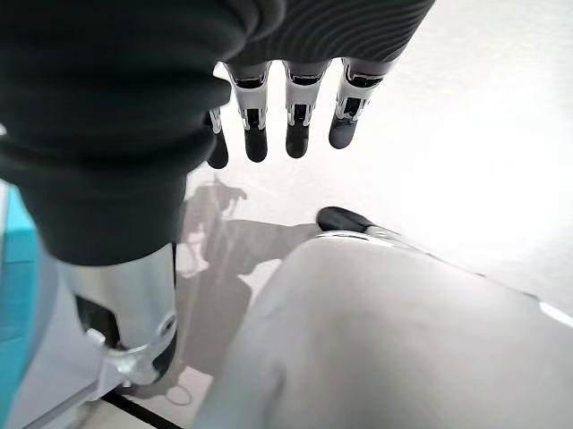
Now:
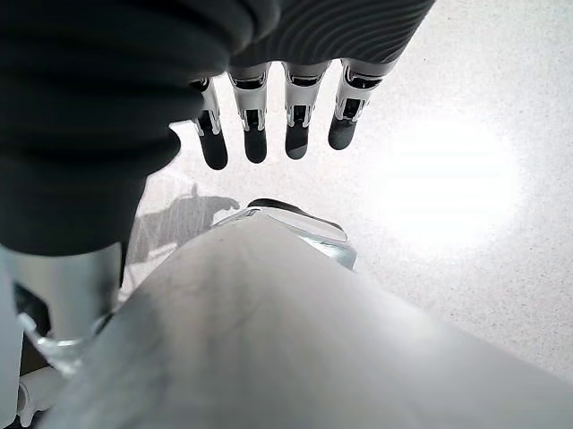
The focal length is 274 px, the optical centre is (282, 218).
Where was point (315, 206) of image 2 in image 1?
[380, 215]
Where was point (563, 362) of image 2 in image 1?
out of view
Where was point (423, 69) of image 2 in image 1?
[498, 90]
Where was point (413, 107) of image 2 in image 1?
[484, 127]
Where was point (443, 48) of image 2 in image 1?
[520, 71]
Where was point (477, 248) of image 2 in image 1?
[539, 265]
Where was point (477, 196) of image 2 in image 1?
[543, 215]
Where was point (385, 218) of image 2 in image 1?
[448, 230]
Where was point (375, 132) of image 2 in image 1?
[445, 149]
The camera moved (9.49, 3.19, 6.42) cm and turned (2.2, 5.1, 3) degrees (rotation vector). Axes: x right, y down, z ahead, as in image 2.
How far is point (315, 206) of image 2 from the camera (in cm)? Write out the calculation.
Same point in image 1: (380, 215)
Lens distortion: small
With the camera's turn undone = (380, 215) rotated by (-2.2, -5.1, -3) degrees = (353, 221)
Shift in x = 353 - 315 = 38 px
Pixels from centre = 353 - 282 = 71 px
Depth = (focal length * move right - pixels from centre * move ahead) / shift = (274 * 9.49 - 71 * 6.42) / 38 = (2600.26 - 455.82) / 38 = 2144.44 / 38 = 56.4 cm
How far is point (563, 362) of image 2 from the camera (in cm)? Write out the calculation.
Same point in image 1: out of view, so can't triangulate
Depth: about 49.3 cm
